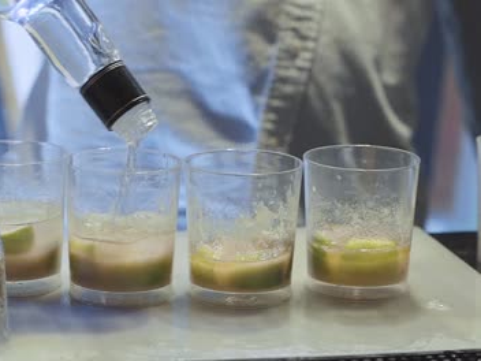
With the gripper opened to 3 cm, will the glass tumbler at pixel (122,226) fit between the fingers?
No
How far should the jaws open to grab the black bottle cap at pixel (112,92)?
Around 3.2 cm, I'd say.
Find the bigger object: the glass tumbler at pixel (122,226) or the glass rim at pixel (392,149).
That's the glass tumbler.
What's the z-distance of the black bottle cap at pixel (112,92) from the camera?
Somewhere near 104.5 cm.
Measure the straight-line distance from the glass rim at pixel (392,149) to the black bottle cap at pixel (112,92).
About 22.0 cm apart.
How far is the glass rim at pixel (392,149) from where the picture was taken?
It's about 115.9 cm away.
